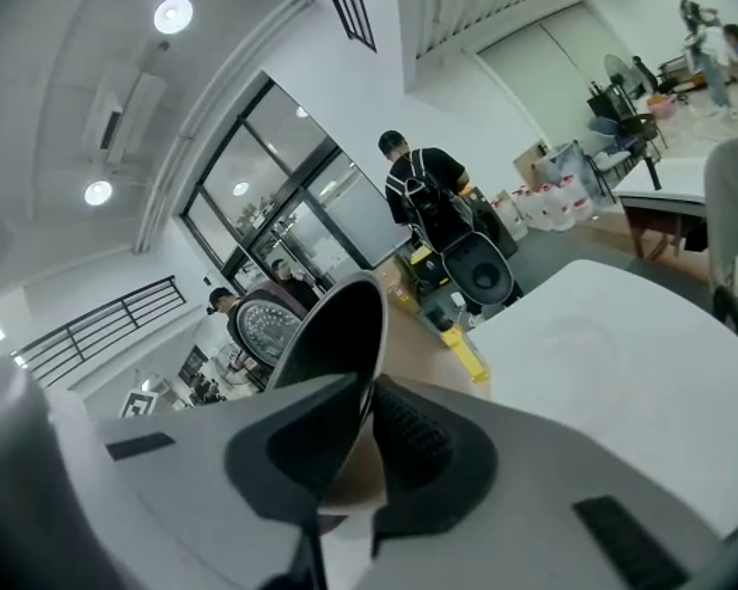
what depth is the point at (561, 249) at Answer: In this image, the depth of the point at (561, 249) is roughly 153 cm.
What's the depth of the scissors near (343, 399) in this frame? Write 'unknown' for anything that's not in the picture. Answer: unknown
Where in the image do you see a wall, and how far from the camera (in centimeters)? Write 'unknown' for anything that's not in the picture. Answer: (342, 104), 225 cm
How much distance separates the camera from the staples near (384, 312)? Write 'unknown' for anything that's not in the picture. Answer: unknown
